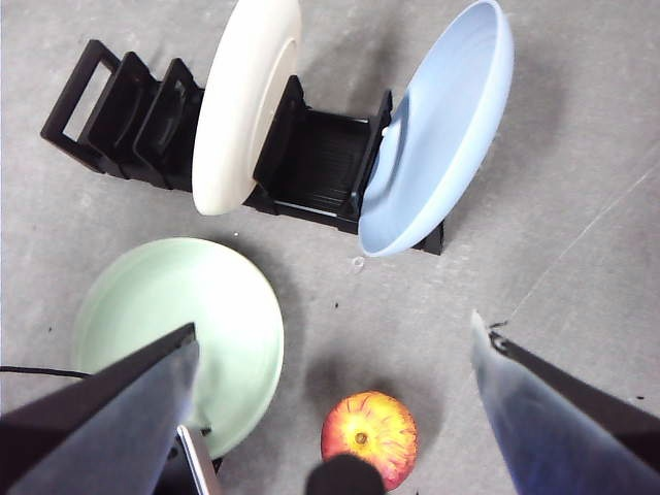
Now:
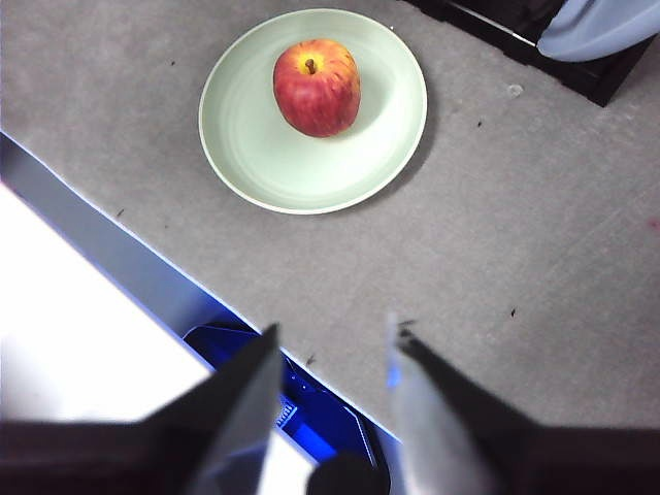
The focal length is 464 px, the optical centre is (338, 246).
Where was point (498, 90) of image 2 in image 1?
[344, 266]
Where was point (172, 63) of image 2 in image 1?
[49, 329]
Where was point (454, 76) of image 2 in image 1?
[302, 264]
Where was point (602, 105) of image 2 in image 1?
[438, 253]
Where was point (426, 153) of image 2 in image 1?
[298, 349]
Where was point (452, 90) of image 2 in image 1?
[304, 278]
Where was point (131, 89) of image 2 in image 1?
[18, 368]
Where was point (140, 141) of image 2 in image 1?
hidden
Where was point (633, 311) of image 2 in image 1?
hidden
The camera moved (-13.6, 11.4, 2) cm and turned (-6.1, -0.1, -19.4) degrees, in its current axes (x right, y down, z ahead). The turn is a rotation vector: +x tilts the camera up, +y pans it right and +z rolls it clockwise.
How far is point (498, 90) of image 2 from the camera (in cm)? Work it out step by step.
Same point in image 1: (344, 266)
Lens distortion: small
Corrected for the turn = (344, 266) rotated by (6.1, 0.1, 19.4) degrees = (346, 218)
Shift in x = 346 - 498 = -152 px
Pixels from centre = 346 - 338 = 8 px
Depth = (focal length · move right - pixels from centre · move ahead) / shift = (464 · (-13.6) - 8 · 2) / (-152) = (-6310.4 - 16) / (-152) = -6326.4 / (-152) = 41.6 cm
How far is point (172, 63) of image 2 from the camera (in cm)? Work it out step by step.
Same point in image 1: (49, 329)
Lens distortion: small
Corrected for the turn = (49, 329) rotated by (6.1, 0.1, 19.4) degrees = (48, 180)
Shift in x = 48 - 172 = -124 px
Pixels from centre = 48 - 338 = -290 px
Depth = (focal length · move right - pixels from centre · move ahead) / shift = (464 · (-13.6) - (-290) · 2) / (-124) = (-6310.4 - (-580)) / (-124) = -5730.4 / (-124) = 46.2 cm
